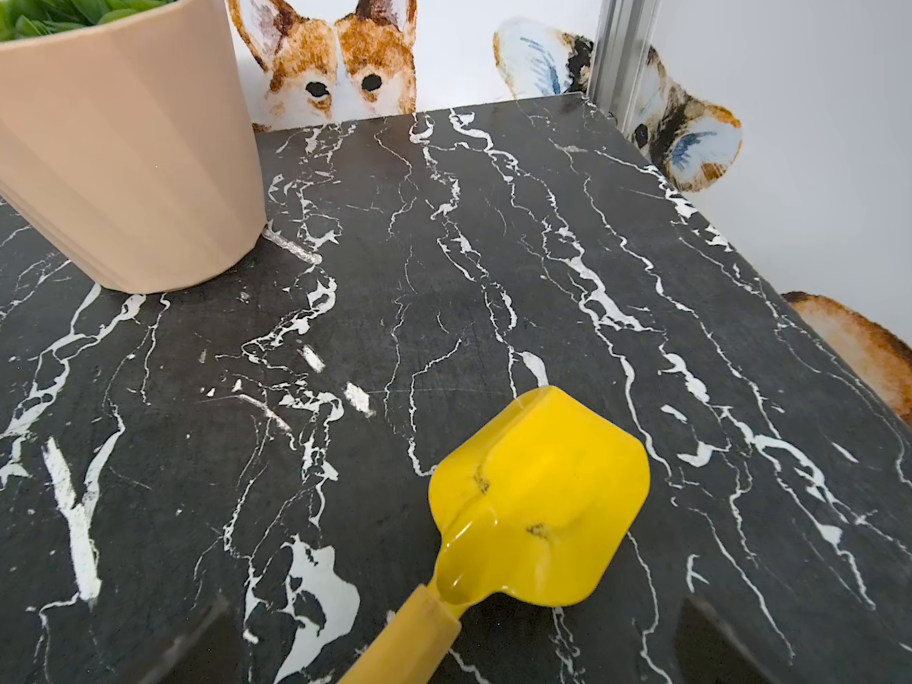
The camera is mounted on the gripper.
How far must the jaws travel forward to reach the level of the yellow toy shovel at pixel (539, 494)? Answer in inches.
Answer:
2.2 inches
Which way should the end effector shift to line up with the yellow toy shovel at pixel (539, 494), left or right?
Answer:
Right
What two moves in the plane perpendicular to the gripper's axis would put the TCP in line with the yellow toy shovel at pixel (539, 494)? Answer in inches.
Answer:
1.0 inches right and 0.8 inches down
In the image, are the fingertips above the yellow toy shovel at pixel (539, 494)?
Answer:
No
